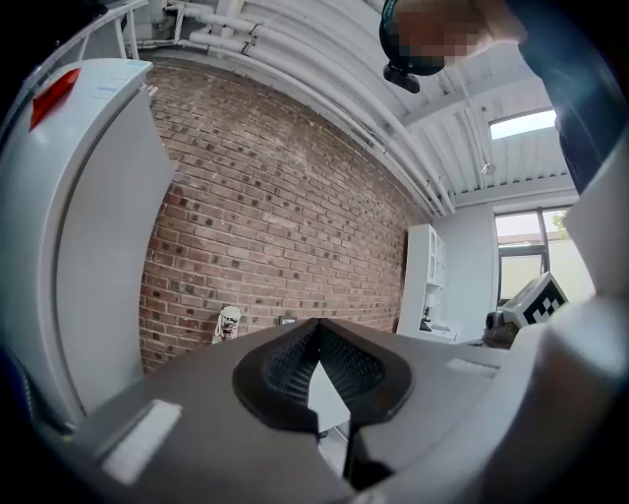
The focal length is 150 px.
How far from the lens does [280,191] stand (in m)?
0.837

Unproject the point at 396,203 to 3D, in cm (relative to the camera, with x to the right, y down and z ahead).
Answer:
(93.5, -53.4, 156.0)

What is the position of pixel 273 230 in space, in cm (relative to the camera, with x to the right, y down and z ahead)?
(-23.6, -10.4, 81.1)

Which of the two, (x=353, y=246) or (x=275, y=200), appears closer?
(x=275, y=200)

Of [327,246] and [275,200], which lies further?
[327,246]

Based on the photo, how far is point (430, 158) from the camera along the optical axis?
4.881 feet

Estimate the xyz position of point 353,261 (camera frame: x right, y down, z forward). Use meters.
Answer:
(0.291, 0.093, 1.133)

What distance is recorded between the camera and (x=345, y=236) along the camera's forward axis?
1.097 meters

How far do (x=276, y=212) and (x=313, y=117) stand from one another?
90.9 centimetres

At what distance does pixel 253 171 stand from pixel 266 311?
78.9 centimetres

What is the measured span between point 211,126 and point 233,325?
107.7cm

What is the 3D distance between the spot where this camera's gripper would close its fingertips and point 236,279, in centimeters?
72.2

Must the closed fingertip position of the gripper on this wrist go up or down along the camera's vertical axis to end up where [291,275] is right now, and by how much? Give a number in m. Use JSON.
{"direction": "down", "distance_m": 0.098}

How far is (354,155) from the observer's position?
1214 mm

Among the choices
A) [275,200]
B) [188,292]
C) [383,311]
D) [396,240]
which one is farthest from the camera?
[396,240]

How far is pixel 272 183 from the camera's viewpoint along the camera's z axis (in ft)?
2.659

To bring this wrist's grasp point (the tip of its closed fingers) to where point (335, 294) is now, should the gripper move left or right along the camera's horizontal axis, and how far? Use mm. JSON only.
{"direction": "right", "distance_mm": 133}

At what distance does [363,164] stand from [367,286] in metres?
1.129

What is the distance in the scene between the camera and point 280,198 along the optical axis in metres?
0.836

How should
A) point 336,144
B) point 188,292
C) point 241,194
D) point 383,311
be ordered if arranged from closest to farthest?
point 188,292, point 241,194, point 336,144, point 383,311

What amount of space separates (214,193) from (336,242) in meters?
0.810

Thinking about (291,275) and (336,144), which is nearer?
(291,275)

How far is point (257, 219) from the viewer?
763 mm

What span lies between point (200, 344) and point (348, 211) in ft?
4.174

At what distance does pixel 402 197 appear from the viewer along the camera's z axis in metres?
1.662

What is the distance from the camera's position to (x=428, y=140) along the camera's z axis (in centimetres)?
124.7

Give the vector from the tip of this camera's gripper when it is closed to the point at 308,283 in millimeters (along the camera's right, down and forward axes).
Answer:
(-56, 164, 805)
